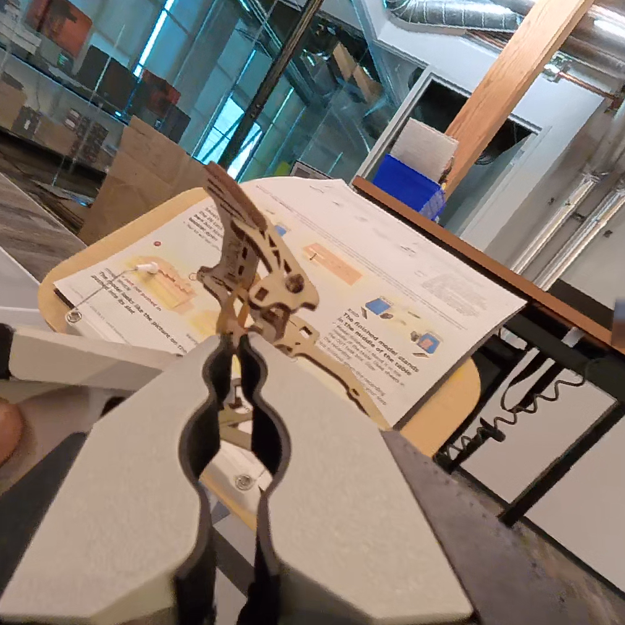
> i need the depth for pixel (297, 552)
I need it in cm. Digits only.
6.8
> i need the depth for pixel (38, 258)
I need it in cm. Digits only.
280.2
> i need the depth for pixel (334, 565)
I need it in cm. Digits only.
6.7
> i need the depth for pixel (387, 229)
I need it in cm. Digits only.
60.4
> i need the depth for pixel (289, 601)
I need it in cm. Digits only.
6.6
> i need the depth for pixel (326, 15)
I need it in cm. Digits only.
449.7
